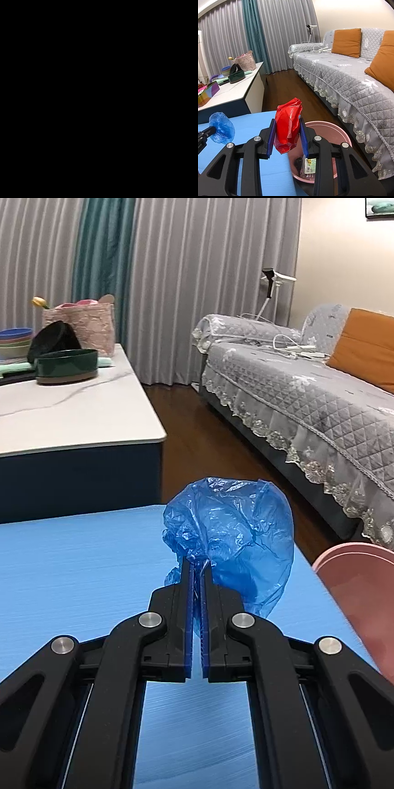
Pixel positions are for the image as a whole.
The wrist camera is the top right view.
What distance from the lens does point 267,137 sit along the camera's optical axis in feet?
0.25

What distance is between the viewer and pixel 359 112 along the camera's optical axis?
0.38 m

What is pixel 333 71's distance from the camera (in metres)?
0.54

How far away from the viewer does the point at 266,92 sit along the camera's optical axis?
128.3cm

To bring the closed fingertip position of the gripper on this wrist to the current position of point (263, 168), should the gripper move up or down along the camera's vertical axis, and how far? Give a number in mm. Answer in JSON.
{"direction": "down", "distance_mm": 157}

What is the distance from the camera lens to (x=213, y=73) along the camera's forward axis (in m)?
1.58

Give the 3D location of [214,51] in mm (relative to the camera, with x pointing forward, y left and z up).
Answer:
(1362, 1932, 1167)

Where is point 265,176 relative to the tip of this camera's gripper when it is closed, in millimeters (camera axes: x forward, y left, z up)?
(38, 63, -169)

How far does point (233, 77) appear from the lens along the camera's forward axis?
54.5 cm

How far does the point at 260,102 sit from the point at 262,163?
505mm

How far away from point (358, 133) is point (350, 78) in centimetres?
28.8

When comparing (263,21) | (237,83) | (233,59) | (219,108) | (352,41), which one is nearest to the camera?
(219,108)

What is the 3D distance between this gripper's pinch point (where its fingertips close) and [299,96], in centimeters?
95.7

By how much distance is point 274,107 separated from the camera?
0.96 m

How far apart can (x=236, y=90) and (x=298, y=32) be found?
6.749 ft

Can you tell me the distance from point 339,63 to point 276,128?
679mm

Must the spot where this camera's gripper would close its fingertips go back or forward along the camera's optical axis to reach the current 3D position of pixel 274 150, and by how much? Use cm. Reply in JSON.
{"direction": "forward", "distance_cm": 11.0}

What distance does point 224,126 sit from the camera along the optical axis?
6.32 inches

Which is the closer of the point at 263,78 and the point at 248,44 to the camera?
the point at 263,78

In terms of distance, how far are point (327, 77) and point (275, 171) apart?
613 mm

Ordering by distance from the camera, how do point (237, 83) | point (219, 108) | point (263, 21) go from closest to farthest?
point (219, 108) → point (237, 83) → point (263, 21)

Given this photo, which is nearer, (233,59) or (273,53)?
(233,59)

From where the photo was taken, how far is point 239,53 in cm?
165.1

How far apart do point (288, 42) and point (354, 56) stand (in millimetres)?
1534

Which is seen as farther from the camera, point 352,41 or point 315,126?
point 352,41

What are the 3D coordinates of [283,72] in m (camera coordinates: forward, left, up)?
(1.980, 0.275, 0.551)

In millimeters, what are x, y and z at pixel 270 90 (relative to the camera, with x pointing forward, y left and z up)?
(1323, 373, 113)
